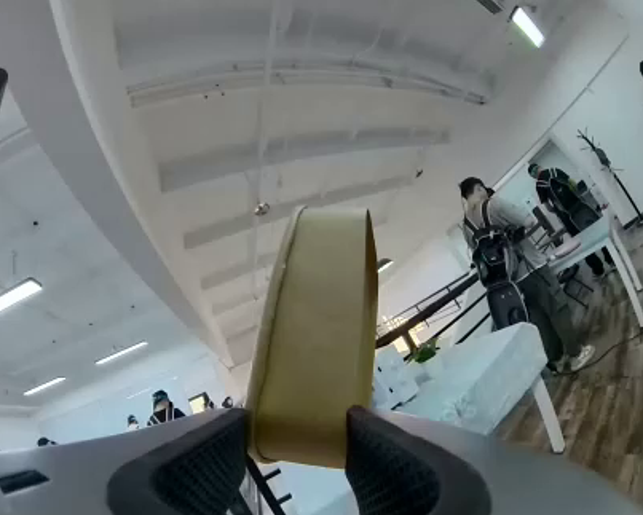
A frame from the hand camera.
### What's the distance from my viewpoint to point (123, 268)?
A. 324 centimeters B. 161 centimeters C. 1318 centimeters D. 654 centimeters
A.

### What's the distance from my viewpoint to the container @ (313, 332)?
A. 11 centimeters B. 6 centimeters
A.

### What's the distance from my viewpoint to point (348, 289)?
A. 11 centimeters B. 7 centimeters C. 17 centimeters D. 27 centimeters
A.

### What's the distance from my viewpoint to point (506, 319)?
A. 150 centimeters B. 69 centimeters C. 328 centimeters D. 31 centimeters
A.

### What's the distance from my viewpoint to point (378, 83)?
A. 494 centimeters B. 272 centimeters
B.

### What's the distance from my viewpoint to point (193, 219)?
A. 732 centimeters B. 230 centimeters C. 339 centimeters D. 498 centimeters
C.

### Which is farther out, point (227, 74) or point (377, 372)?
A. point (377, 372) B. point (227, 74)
B.

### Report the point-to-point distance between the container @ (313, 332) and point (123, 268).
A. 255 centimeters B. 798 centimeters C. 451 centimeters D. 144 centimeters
C.

